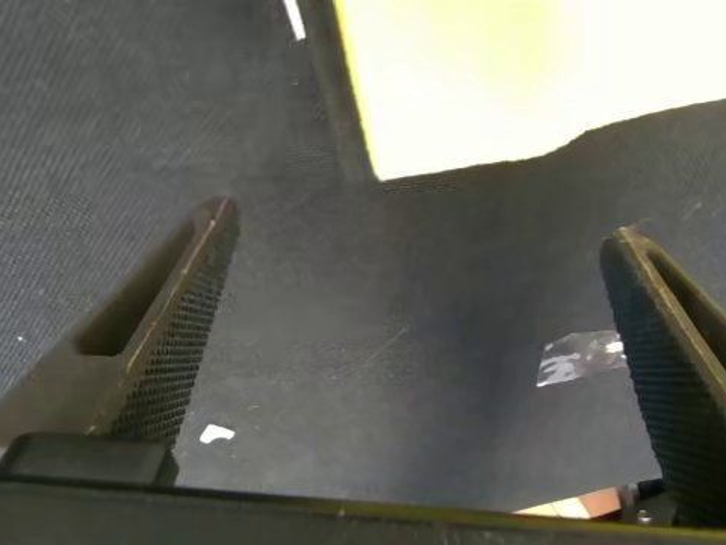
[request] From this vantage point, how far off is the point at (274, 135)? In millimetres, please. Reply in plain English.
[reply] From the viewpoint of this photo, the point at (274, 135) is 158 millimetres away.
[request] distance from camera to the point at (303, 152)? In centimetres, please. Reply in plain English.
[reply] The point at (303, 152) appears at a camera distance of 16.3 centimetres.
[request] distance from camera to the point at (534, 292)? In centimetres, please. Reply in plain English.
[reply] In this image, the depth of the point at (534, 292) is roughly 21.4 centimetres.
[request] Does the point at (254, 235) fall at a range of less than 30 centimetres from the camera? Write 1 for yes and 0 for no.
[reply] 1
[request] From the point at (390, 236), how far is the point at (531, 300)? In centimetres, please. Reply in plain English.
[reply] In the real scene, the point at (390, 236) and the point at (531, 300) are separated by 7.5 centimetres, point to point.
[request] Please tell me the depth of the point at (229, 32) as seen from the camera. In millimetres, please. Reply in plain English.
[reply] The camera is separated from the point at (229, 32) by 139 millimetres.
